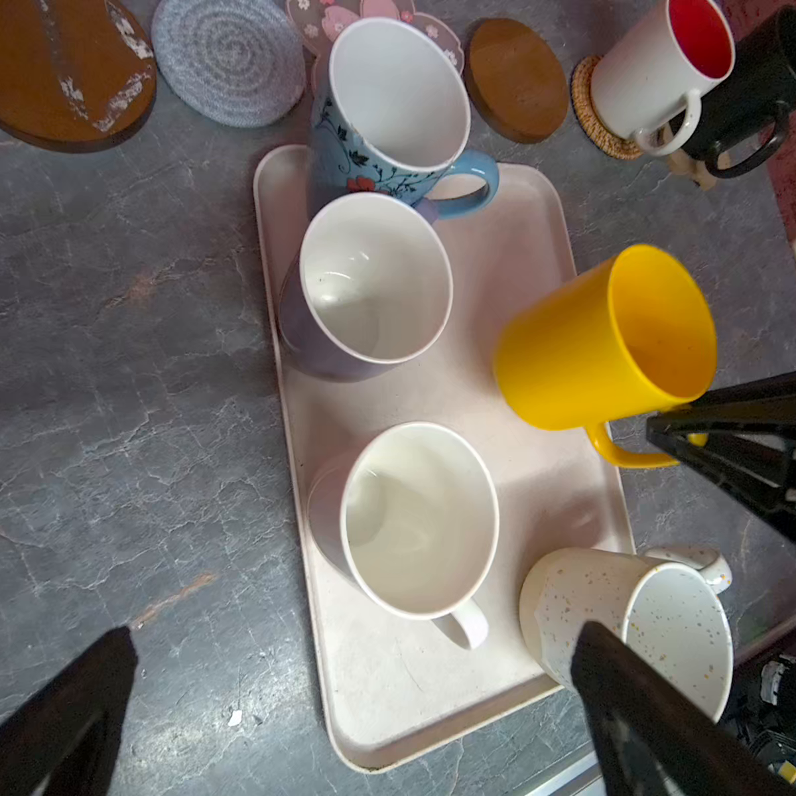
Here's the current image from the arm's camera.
Report the lavender mug at (365,296)'s offset above or below the gripper's aim line in the gripper frame. Answer in millimeters. Just the number. Positive means down.
-4
In the direction the fingers point, how far is the lavender mug at (365,296) ahead of the jaws? Answer in millimeters. Just the number.
247
How far should you strafe to line up with the lavender mug at (365,296)? Answer in millimeters. Just the number. Count right as positive.
9
